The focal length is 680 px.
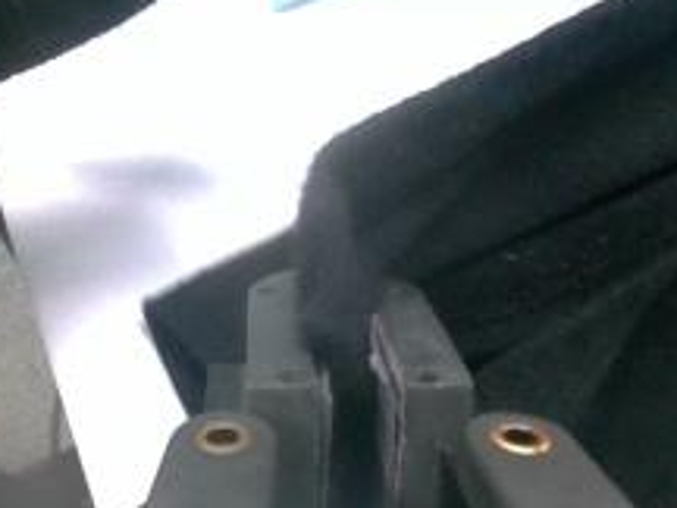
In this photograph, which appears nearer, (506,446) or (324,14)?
(506,446)

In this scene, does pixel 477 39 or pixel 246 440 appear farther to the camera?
pixel 477 39

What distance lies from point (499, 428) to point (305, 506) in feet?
0.080

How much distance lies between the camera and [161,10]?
1.007 feet

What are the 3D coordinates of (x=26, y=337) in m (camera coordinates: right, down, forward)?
(-0.523, 0.139, 1.090)

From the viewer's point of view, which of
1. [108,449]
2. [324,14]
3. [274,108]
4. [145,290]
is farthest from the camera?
[324,14]

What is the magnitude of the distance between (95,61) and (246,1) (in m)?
0.071

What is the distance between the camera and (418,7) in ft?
0.933

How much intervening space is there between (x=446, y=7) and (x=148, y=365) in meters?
0.189

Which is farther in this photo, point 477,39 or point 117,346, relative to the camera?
point 477,39

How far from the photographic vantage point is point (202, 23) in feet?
0.970

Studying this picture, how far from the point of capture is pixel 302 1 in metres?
0.292

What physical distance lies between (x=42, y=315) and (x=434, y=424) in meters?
0.152

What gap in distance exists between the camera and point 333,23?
28.3 centimetres

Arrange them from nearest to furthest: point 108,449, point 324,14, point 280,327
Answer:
point 280,327
point 108,449
point 324,14

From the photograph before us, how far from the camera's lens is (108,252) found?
0.689 ft

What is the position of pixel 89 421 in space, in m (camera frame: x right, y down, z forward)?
(-0.065, 0.044, 0.170)

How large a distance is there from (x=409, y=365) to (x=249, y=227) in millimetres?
136

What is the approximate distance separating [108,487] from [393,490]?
0.336 feet

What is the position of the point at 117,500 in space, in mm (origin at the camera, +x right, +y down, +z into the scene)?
(-53, 59, 155)

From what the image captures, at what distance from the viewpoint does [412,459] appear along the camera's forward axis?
0.080 m

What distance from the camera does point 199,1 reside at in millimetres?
308

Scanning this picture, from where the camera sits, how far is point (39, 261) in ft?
0.688
